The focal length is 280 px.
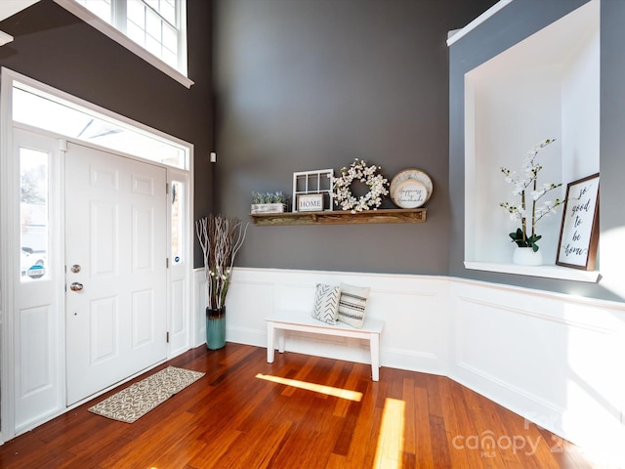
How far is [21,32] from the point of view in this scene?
1.80 m

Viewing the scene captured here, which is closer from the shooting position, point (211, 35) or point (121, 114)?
point (121, 114)

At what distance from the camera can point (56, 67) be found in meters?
1.99

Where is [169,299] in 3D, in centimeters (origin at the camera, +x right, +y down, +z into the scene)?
(-153, 69, 297)

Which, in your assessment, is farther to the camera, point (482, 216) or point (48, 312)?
point (482, 216)

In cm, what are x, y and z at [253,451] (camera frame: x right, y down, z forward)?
(-36, 131, 168)

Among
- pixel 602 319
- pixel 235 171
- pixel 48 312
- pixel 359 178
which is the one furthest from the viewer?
pixel 235 171

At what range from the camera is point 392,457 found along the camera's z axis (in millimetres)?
1633

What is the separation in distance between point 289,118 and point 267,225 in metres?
1.25

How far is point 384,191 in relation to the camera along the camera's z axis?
274 cm

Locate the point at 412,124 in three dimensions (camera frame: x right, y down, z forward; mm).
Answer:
(989, -1085, 2750)

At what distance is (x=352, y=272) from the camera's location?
2939 millimetres

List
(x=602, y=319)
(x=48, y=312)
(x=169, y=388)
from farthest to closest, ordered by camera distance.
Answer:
1. (x=169, y=388)
2. (x=48, y=312)
3. (x=602, y=319)

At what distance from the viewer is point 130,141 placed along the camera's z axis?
2.61 m

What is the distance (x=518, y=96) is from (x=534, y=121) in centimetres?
28

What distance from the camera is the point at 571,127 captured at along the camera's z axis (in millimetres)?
2273

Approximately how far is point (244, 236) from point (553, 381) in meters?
3.02

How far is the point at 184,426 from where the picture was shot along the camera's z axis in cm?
190

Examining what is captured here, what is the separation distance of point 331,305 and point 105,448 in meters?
1.88

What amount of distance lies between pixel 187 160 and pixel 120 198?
35.8 inches

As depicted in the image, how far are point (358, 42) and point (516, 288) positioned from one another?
277 cm

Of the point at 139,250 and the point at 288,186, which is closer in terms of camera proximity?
the point at 139,250

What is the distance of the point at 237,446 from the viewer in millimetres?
1728
